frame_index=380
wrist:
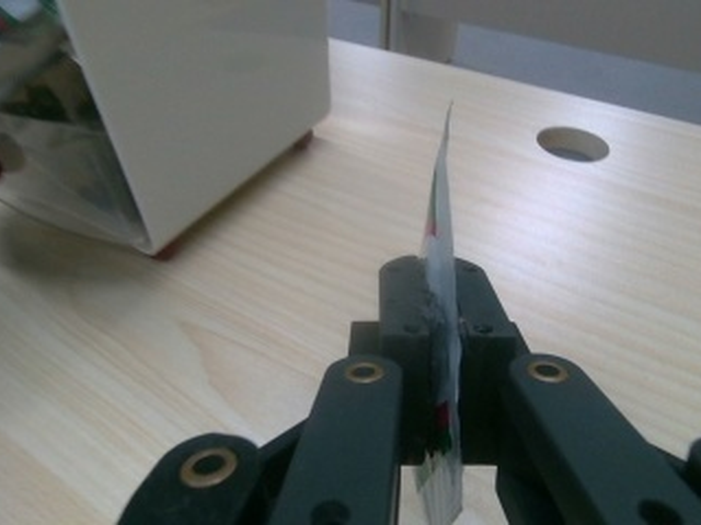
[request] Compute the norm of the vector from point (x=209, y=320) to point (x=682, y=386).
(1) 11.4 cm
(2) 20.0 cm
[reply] (2)
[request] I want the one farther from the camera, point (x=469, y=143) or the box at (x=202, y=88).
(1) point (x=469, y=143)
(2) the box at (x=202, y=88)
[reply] (1)
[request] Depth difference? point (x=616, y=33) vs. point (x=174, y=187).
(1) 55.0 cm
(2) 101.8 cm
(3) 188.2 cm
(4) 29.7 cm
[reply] (2)
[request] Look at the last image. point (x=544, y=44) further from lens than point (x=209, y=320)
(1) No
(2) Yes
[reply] (2)
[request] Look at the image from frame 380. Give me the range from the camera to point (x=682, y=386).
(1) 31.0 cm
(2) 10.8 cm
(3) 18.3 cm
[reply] (3)
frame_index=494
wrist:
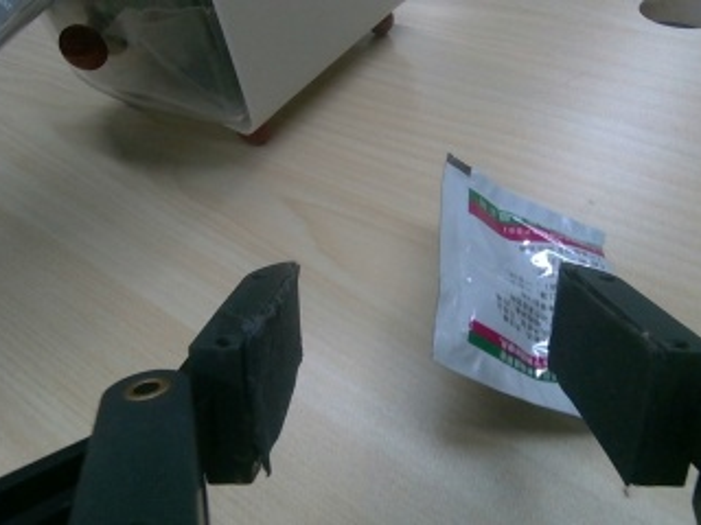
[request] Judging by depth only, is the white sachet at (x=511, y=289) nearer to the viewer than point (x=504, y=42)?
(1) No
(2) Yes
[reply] (2)
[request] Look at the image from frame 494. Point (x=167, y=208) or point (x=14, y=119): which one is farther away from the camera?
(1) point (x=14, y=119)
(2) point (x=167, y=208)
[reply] (1)
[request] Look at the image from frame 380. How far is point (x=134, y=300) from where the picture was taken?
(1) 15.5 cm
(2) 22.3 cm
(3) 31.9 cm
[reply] (2)
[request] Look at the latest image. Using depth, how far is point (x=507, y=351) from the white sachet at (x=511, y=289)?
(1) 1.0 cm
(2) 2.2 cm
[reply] (2)
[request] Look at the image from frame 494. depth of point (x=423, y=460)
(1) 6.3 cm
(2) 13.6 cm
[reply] (2)
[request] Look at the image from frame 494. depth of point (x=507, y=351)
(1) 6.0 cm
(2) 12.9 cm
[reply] (2)
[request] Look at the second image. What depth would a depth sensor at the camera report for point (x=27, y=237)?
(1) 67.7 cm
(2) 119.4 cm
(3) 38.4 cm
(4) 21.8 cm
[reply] (4)
